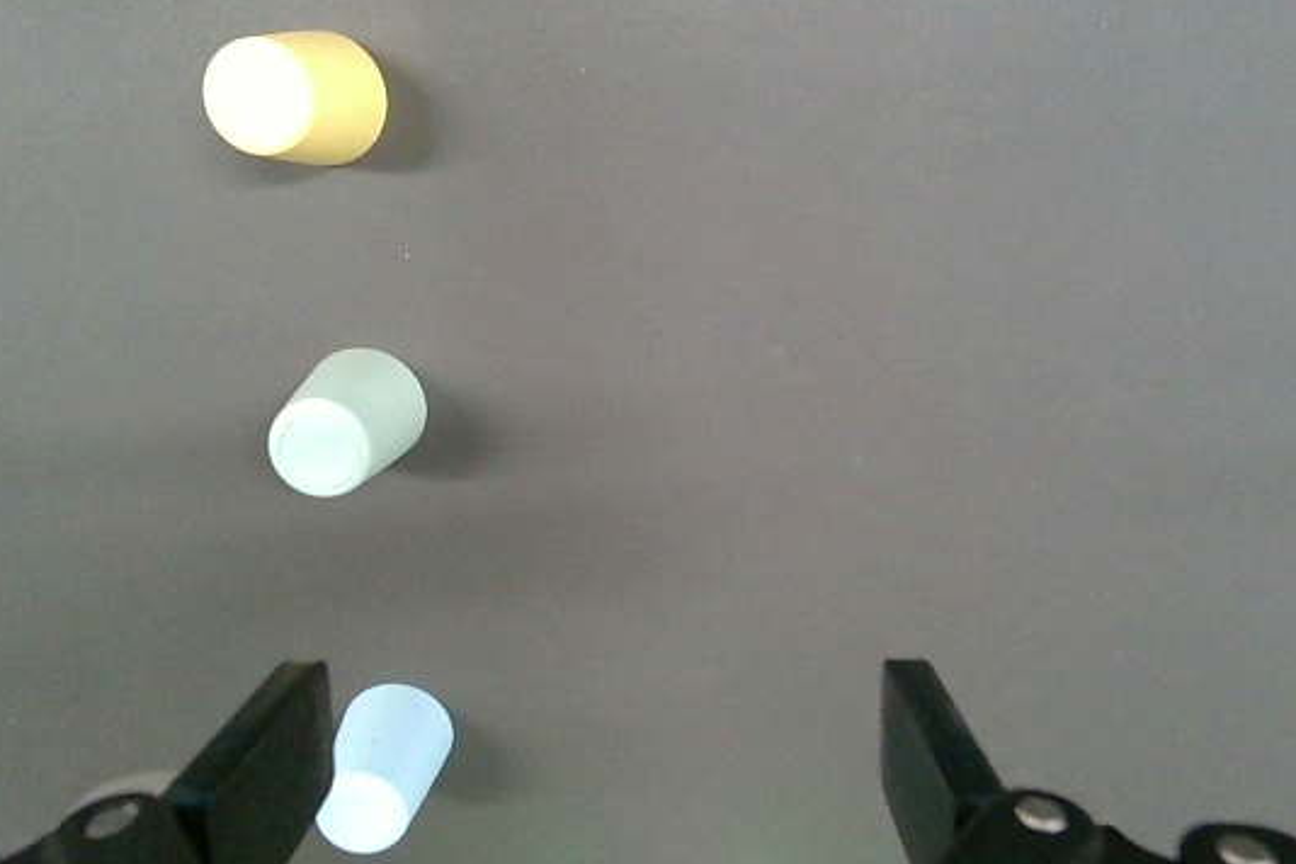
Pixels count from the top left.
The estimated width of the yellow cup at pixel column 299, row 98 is 7 cm.
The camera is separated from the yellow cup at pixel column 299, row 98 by 46 cm.
